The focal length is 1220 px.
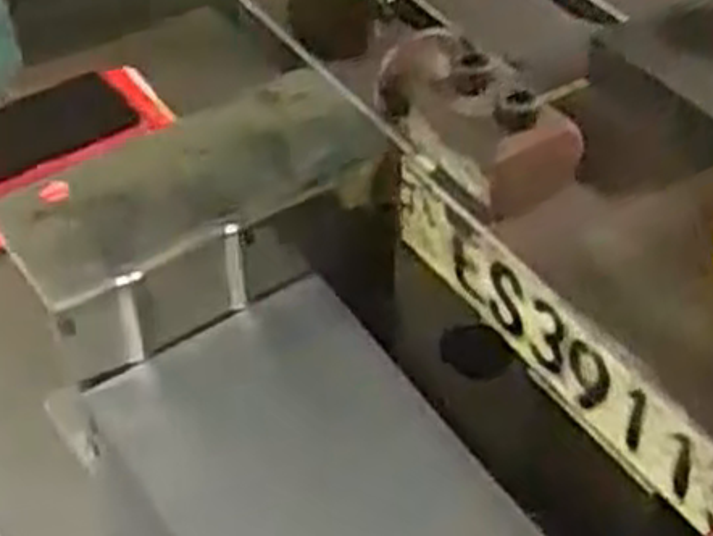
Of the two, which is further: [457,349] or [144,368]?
[457,349]

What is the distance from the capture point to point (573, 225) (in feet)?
1.658

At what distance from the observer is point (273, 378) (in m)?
0.514

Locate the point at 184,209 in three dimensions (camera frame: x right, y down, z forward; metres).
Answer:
(-0.073, -0.025, 0.516)

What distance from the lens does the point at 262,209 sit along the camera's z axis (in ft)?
1.716

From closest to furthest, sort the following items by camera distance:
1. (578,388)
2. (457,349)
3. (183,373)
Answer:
(578,388) → (183,373) → (457,349)

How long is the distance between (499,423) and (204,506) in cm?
14.9

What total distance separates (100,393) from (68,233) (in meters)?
0.069

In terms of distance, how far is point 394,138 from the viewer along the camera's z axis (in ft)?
1.796

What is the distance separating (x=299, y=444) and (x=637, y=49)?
0.769 feet

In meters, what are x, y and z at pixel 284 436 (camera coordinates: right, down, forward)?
(-0.030, 0.070, 0.506)

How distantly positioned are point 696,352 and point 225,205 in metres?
0.205

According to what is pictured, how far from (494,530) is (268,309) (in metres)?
0.137

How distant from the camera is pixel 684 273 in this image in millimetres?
455

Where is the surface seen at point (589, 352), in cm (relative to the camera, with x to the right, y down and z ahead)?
(8.8, 3.2, 45.9)

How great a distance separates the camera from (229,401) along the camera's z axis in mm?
513

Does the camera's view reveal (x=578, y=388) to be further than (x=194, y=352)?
No

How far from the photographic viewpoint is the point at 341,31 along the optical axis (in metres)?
0.841

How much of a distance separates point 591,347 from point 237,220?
16.0 centimetres

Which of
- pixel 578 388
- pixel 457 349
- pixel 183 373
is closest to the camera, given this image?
pixel 578 388

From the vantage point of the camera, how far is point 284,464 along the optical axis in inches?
19.73

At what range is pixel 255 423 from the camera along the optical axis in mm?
509
